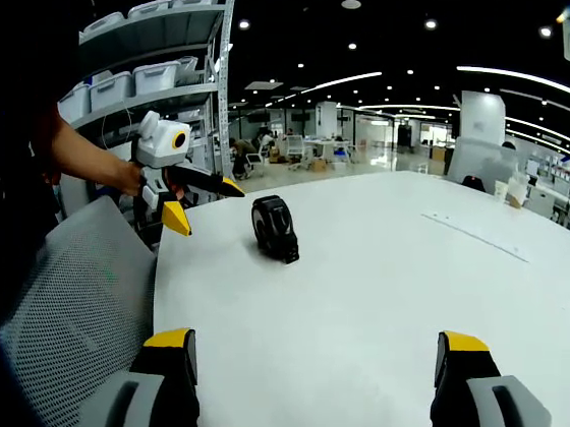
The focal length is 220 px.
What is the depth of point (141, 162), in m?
0.219
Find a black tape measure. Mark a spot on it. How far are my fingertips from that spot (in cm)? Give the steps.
Where the fingertips would meet: at (324, 326), depth: about 12.5 cm
Black tape measure: at (270, 212), depth: about 30.7 cm
Forward = object depth - fingertip depth = 30.7 - 12.5 = 18.2 cm
Right of the fingertips: about -7.3 cm
Down from the fingertips: about -8.3 cm
Distance = sqrt(forward^2 + right^2 + down^2) = sqrt(18.2^2 + (-7.3)^2 + (-8.3)^2) = 21.3 cm
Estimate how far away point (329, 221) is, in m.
0.457
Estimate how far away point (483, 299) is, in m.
0.220
